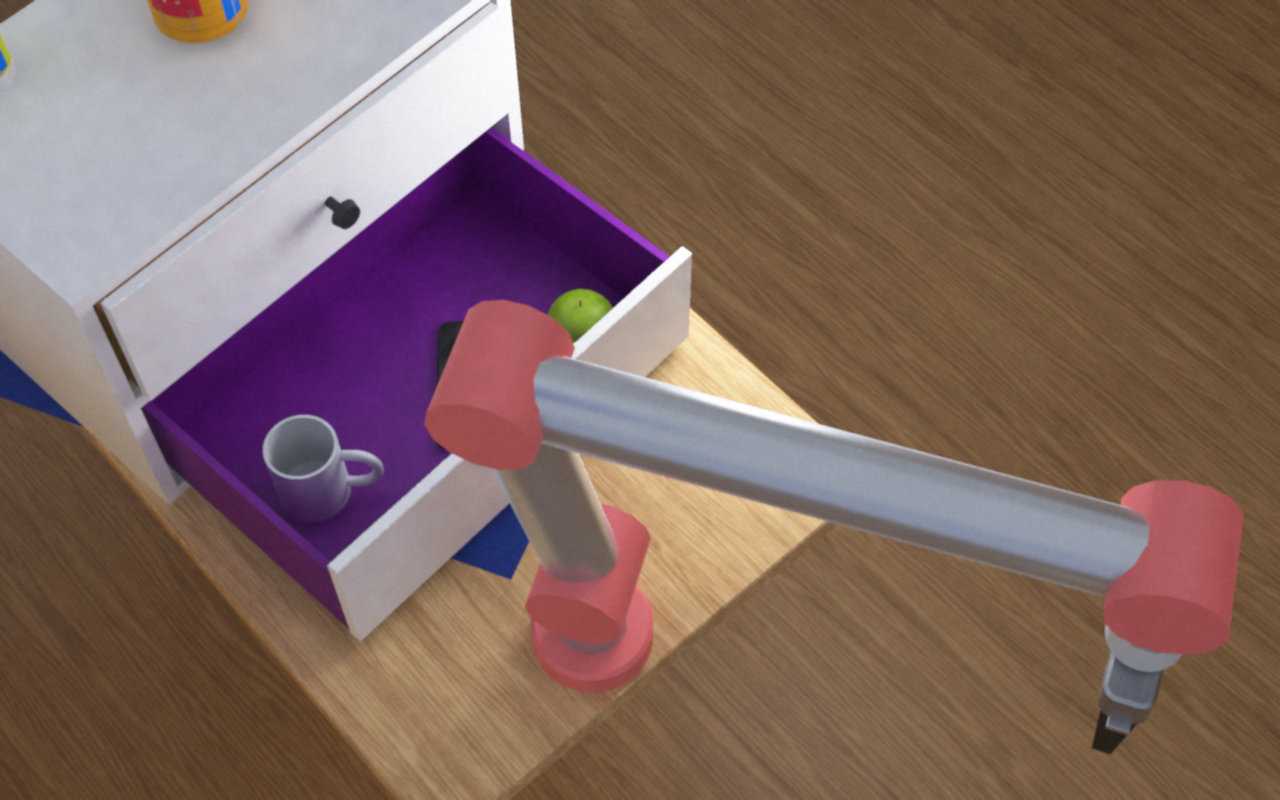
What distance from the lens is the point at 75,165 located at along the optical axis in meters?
1.460

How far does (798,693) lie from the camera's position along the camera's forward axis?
2.221m

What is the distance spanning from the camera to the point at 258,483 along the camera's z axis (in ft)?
5.429

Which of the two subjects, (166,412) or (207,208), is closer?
(207,208)

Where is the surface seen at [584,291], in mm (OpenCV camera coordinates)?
(-54, -105, 1699)

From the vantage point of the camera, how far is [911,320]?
2.520m

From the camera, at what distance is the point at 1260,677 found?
7.314ft

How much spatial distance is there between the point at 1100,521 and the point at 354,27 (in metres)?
0.778

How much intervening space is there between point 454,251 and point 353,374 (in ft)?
0.572

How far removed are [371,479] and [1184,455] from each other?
1261mm

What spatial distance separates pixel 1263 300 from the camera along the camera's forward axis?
8.320 ft

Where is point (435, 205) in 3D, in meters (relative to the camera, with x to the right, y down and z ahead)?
(-0.209, -0.199, 1.799)

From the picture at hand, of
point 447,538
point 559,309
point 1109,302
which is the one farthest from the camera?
point 1109,302

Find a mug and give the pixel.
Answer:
[306,455]

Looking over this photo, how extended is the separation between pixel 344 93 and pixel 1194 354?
1445 millimetres

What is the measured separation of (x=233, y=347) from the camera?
167.1cm

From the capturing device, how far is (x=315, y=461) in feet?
5.454

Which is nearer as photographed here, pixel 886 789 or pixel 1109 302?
pixel 886 789
